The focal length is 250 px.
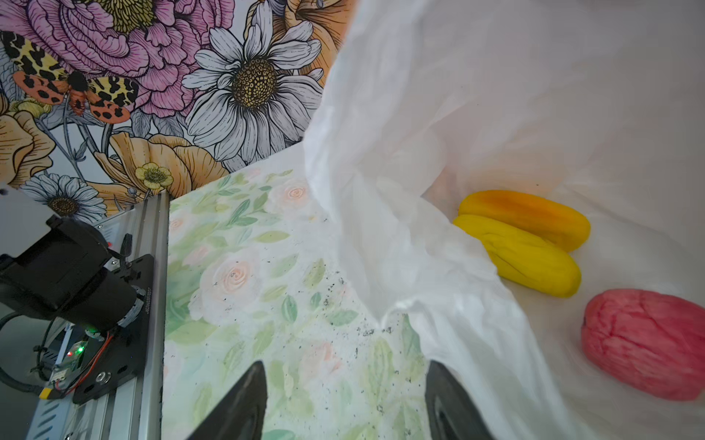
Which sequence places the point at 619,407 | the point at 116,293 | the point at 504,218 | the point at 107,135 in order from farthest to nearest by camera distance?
the point at 107,135, the point at 116,293, the point at 504,218, the point at 619,407

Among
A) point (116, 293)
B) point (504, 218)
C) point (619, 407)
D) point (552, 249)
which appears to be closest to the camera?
point (619, 407)

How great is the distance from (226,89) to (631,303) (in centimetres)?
65.7

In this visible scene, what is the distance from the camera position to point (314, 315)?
285 millimetres

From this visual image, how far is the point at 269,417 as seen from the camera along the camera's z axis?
0.226 m

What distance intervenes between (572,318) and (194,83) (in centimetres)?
67.0

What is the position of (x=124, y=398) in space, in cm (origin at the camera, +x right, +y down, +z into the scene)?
(-24.0, 16.9, 26.8)

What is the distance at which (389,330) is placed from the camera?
25.6 centimetres

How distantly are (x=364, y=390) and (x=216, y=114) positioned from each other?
0.566m

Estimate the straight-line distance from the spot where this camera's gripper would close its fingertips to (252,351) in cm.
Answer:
21.6

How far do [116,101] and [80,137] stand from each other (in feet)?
0.303

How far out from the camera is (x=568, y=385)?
19.8 cm

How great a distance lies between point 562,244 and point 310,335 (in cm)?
28.2

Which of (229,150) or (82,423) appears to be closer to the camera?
(82,423)

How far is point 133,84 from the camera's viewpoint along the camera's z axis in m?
0.448

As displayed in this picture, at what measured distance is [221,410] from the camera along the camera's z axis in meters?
0.069

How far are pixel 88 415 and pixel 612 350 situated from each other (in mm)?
491

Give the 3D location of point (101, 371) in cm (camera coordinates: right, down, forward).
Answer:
(-28.2, 14.9, 28.4)

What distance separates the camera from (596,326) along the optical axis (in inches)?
7.56

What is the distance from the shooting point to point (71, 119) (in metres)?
0.434

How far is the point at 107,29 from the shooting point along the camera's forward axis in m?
0.401

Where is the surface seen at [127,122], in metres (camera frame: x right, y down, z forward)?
(-0.415, -0.199, 0.471)

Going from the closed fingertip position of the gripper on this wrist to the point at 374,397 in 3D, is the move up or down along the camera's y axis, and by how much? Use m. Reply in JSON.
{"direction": "down", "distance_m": 0.087}

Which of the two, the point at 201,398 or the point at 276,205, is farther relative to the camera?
the point at 276,205

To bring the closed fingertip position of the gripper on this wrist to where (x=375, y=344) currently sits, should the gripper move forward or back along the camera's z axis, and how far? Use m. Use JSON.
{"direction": "forward", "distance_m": 0.156}

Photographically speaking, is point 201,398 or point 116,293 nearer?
point 201,398

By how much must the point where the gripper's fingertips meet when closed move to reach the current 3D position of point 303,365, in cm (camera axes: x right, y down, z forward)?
(-4.2, 7.6, 15.7)
